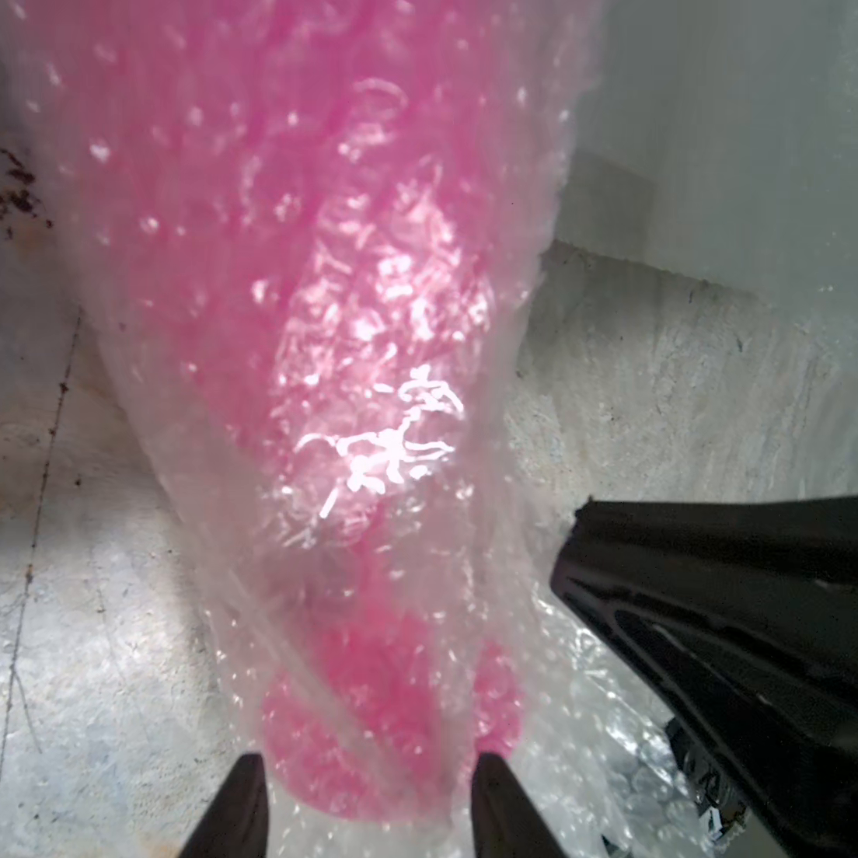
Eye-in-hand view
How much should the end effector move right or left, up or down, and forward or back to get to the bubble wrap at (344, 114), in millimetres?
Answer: Go 3 mm left, 96 mm up and 15 mm forward.
